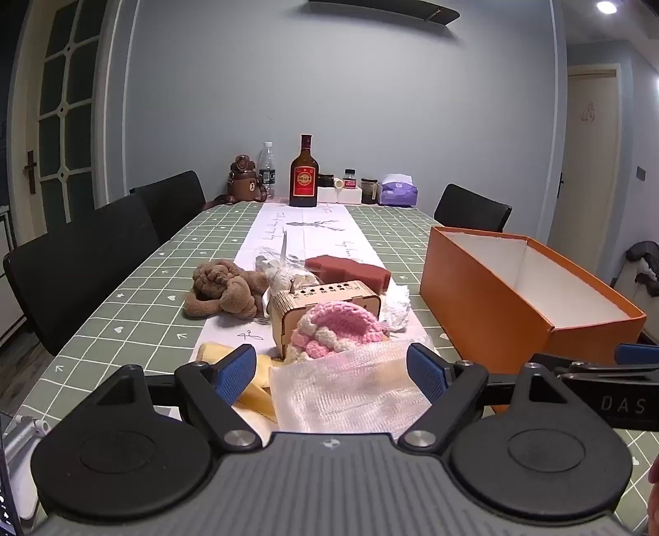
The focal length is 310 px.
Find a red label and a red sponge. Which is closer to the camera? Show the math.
Red label: at (303, 174), depth ~ 101.3 cm
Red sponge: at (330, 269), depth ~ 43.7 cm
Depths: 43.7 < 101.3
Closer to the camera: red sponge
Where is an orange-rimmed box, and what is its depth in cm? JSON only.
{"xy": [506, 298], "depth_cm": 27.1}
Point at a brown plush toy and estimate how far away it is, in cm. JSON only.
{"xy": [223, 287], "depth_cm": 40.8}
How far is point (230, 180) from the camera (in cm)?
105.9
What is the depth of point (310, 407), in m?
0.225
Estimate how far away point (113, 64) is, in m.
0.837
